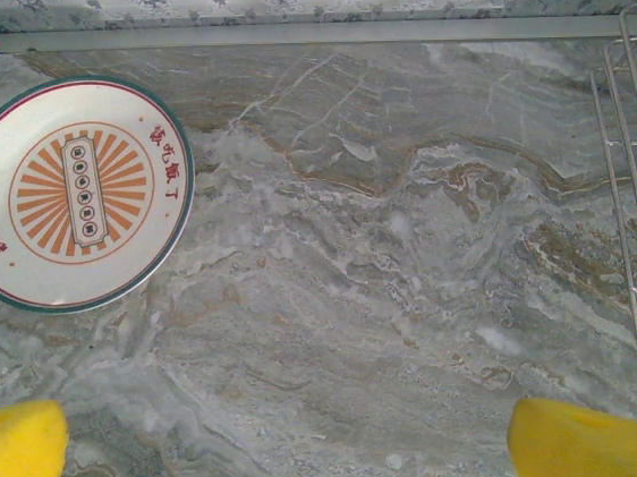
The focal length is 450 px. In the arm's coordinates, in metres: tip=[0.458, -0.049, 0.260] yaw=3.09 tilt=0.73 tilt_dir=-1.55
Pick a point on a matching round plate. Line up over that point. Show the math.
Matching round plate: pixel (73, 194)
Spot straight below the gripper: (308, 398)
Error right in the image ≈ -0.191 m
Error up in the image ≈ 0.160 m
Image right, in the arm's axes = (cos(yaw), sin(yaw)) = (cos(3.09), sin(3.09)) = (-0.999, 0.052)
Image up, in the arm's axes = (-sin(yaw), cos(yaw)) = (-0.052, -0.999)
Move = error right × image right + error up × image up = -0.191 × (-0.999, 0.052) + 0.160 × (-0.052, -0.999) = (0.182, -0.170) m
New position = tip + move = (0.458, -0.049) + (0.182, -0.170) = (0.640, -0.219) m
Length of the move = √(0.182² + (-0.170)²) = 0.249 m
Already lined up (within 0.02 m)? 0.249 ≥ 0.02, so no
